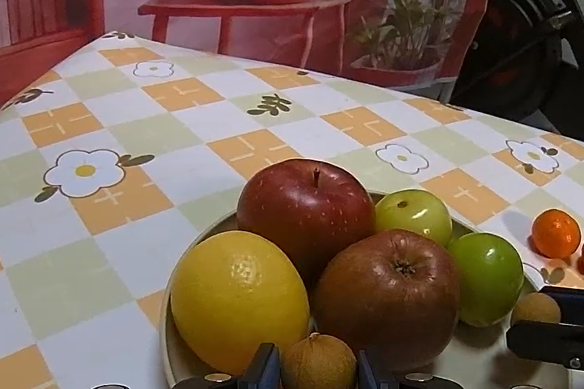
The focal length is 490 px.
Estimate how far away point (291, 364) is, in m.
0.145
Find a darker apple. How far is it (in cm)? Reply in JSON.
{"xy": [387, 299], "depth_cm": 18.9}
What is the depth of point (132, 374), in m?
0.202
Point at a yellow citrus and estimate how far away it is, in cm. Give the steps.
Pixel: (238, 299)
Edge pixels: (176, 327), (295, 271)
Span in pixels = √((295 − 176)² + (327 − 271)²) = 132 px
True span ≈ 5.3 cm
Distance from the camera = focal length × true span / span in pixels = 490 × 5.3 / 132 = 19.7 cm
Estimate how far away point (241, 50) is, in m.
0.854
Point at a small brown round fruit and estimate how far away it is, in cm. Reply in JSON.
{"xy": [320, 372], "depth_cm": 14.1}
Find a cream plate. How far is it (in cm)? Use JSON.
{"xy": [167, 329], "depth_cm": 19.3}
